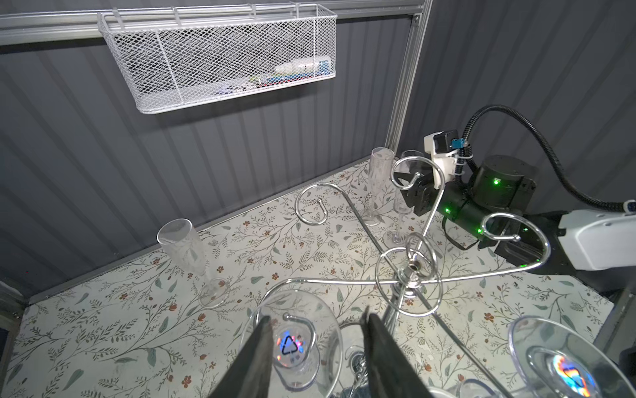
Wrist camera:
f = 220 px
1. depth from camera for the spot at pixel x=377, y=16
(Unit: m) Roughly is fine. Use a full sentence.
The distance between the lens and the spot at pixel x=377, y=16 is 0.62 m.
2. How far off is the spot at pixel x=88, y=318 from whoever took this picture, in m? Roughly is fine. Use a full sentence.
The estimated depth of the spot at pixel x=88, y=318 from the camera is 0.48 m.
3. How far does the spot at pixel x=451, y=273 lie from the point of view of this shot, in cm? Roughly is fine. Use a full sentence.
Seen from the camera, the spot at pixel x=451, y=273 lies at a depth of 54 cm.
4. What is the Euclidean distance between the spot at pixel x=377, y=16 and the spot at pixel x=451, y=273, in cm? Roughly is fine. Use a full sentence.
As the crow flies, the spot at pixel x=377, y=16 to the spot at pixel x=451, y=273 is 67 cm.
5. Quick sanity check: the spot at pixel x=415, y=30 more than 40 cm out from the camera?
yes
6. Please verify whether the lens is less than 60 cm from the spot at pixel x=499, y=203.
yes
